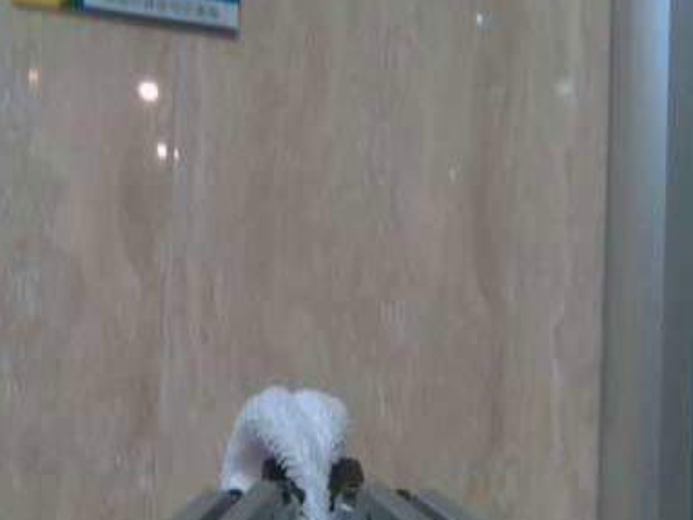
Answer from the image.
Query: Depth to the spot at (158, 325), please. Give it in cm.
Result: 28.8
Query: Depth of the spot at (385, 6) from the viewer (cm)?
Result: 32.9
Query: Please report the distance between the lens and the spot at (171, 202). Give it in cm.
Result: 29.4
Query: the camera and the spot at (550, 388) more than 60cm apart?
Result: No.
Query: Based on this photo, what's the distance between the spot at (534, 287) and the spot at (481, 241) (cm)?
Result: 3.5
